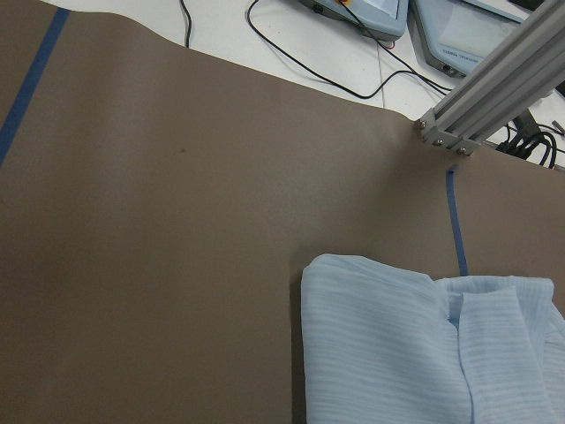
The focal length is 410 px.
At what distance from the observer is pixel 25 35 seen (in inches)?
12.91

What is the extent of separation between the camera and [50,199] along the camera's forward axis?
11.01 inches

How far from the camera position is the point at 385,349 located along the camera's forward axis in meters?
0.31

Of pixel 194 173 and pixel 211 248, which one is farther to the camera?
pixel 194 173

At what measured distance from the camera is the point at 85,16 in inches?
14.13

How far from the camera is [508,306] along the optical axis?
0.36 metres

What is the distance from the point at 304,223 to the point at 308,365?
0.375ft

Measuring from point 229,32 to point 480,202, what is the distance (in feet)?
1.31

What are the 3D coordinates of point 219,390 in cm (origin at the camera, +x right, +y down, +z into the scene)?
(-4.1, 11.4, 26.6)

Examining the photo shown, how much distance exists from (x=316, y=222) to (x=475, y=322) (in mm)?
161

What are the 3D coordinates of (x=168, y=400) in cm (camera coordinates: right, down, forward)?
(-7.1, 11.4, 25.2)

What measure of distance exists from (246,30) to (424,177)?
1.125 ft

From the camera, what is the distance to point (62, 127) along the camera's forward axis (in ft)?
1.00

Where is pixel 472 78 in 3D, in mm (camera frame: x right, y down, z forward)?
(182, -131, 394)

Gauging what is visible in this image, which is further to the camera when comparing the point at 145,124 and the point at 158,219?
the point at 145,124

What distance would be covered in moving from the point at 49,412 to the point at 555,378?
42.1 cm

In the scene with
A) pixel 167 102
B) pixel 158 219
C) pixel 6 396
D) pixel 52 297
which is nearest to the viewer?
pixel 6 396

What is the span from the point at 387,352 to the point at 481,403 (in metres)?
0.09

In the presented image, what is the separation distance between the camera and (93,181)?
0.972 ft

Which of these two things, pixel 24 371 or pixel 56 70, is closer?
pixel 24 371

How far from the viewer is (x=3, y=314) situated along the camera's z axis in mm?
240

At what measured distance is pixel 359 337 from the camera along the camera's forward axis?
310mm

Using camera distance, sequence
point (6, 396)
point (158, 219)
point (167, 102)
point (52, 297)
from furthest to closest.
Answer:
point (167, 102) → point (158, 219) → point (52, 297) → point (6, 396)
